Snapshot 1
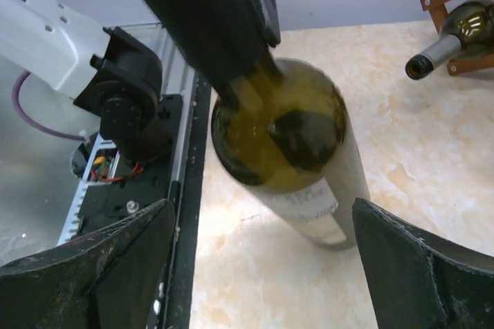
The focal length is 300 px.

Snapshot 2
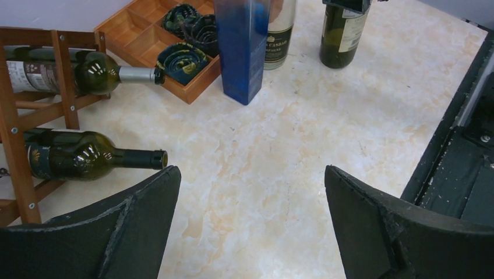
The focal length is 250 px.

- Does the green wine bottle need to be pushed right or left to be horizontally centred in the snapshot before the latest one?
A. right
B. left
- B. left
